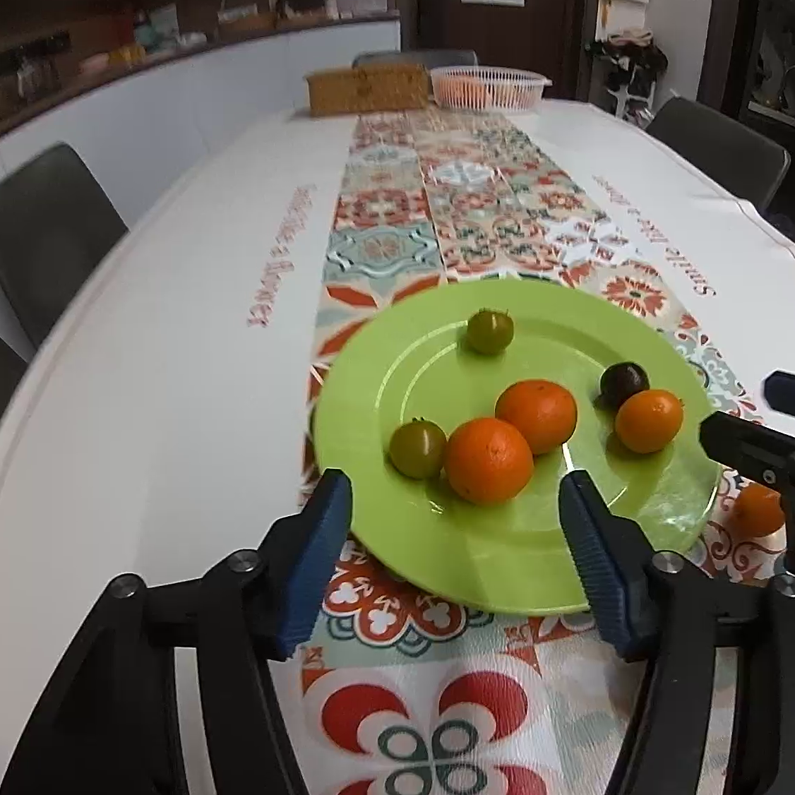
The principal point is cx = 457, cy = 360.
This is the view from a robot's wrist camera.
Find the mandarin in the camera frame (x right, y down, z forward) and report its coordinates in m.
Answer: 0.015, 0.039, 0.179
